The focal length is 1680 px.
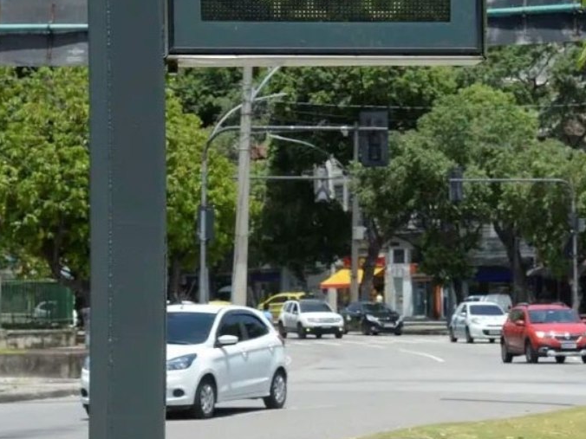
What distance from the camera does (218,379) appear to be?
81.4 ft

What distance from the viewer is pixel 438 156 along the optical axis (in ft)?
235

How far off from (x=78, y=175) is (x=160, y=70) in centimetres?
3967

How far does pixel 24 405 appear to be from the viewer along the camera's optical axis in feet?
98.1

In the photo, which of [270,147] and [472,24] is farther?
[270,147]

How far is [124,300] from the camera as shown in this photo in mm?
5963

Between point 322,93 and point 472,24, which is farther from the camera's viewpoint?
point 322,93

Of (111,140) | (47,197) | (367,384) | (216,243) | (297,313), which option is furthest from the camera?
(297,313)

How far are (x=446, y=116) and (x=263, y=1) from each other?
66561mm

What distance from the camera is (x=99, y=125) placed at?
596 centimetres

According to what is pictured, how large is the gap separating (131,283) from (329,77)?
6789 centimetres

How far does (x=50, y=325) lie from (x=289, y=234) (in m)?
30.4

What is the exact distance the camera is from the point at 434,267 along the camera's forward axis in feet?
245

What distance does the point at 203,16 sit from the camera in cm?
620

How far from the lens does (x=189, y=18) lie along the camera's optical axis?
6.19 m

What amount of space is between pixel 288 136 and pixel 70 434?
5361 cm

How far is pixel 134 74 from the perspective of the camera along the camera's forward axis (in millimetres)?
5942

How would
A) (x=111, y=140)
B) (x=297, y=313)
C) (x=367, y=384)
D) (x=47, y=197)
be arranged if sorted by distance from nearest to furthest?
(x=111, y=140) < (x=367, y=384) < (x=47, y=197) < (x=297, y=313)

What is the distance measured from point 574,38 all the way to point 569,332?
25851 millimetres

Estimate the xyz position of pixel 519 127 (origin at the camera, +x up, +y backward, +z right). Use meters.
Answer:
(3.99, -72.72, 9.83)

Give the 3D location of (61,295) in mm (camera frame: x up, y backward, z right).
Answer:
(-2302, -51260, -6988)

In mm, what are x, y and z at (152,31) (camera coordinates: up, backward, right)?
(660, -5947, -494)

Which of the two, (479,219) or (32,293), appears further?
(479,219)
